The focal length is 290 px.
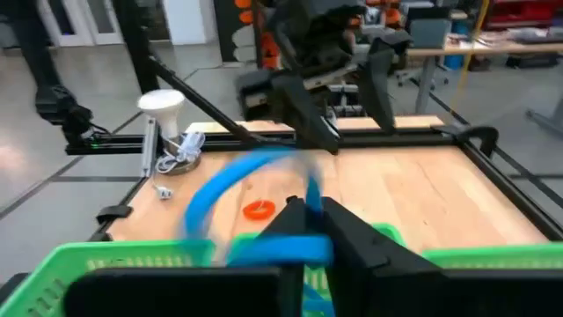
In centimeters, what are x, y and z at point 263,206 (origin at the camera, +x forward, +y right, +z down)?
(52.4, -3.6, 8.6)

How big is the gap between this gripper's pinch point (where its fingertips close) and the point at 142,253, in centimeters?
14.5

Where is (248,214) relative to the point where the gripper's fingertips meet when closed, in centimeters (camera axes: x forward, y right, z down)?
(39.9, -7.2, 7.9)

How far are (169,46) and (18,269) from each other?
487.9 centimetres

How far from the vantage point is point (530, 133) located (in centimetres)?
245.8

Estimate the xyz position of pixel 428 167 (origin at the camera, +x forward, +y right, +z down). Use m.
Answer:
(0.606, 0.314, 0.017)

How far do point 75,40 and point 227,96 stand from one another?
3795 millimetres

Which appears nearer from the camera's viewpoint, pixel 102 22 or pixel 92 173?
pixel 92 173

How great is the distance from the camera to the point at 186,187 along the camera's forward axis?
598 millimetres

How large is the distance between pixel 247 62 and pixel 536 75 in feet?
12.508

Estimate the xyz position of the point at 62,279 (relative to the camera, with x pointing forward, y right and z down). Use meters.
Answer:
(0.191, -0.150, 0.081)

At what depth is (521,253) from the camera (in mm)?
183

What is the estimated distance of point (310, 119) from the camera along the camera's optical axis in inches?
10.09

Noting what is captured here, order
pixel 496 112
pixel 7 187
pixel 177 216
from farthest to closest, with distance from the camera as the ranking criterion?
pixel 496 112
pixel 7 187
pixel 177 216

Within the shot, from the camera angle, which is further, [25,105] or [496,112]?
[25,105]

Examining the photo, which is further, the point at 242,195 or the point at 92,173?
the point at 92,173

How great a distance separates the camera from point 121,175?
2.201 metres

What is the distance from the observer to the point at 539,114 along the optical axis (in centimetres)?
264.7

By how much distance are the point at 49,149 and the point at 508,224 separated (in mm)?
3371

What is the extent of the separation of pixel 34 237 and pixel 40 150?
53.33 inches

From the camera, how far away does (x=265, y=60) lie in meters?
2.566

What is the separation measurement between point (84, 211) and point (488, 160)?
2.177 meters

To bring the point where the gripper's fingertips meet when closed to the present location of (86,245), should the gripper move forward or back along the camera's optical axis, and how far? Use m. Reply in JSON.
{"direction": "forward", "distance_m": 0.086}

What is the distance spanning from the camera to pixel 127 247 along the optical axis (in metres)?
0.194

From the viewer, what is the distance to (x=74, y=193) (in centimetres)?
203.1

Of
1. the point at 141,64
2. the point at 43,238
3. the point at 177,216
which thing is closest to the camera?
the point at 177,216

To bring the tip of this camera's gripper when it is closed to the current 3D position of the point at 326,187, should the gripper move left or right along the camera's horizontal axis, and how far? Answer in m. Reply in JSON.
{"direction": "right", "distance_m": 0.078}
